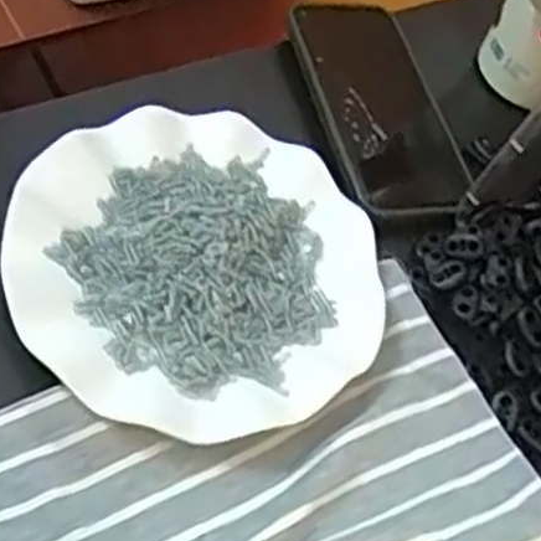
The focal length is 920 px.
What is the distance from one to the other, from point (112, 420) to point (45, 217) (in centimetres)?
10.8

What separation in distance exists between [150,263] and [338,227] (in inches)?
4.10

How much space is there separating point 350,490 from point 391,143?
12.01 inches

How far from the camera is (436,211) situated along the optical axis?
527 mm

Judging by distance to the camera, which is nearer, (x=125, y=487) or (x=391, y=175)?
(x=125, y=487)

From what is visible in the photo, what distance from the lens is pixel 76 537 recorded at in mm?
397

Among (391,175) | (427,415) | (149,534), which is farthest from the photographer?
(391,175)

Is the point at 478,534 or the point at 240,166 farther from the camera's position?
the point at 240,166

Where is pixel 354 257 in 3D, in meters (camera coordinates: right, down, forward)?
(0.043, -0.007, 0.481)

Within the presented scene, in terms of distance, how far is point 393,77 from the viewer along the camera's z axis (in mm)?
633

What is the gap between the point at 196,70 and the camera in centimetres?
55.6

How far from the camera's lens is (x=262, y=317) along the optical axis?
45.5 centimetres

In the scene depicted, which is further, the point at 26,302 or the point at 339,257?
the point at 339,257

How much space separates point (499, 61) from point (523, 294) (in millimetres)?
174

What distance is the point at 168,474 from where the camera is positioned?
0.418 metres

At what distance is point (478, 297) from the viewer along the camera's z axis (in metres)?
0.492

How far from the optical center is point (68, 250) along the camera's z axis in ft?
1.479

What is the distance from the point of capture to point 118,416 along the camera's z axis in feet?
1.354

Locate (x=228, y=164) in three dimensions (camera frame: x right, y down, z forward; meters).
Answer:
(-0.023, -0.058, 0.497)

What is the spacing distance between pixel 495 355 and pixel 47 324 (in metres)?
0.226

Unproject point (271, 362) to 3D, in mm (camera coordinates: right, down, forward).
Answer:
(0, 43, 444)

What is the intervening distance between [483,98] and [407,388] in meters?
0.245

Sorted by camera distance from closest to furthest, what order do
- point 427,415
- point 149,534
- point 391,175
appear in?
point 149,534
point 427,415
point 391,175
